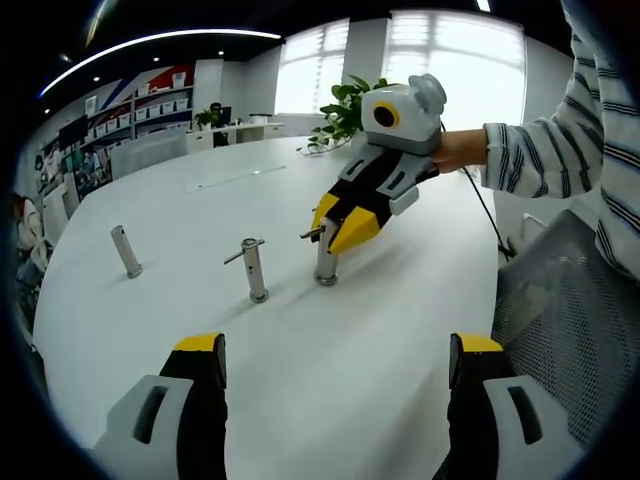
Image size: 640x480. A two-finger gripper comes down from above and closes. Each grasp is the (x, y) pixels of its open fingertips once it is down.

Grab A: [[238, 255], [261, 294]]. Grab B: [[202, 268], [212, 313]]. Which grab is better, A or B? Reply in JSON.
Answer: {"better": "A", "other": "misses"}

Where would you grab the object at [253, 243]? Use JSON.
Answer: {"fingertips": [[242, 266], [272, 270]]}

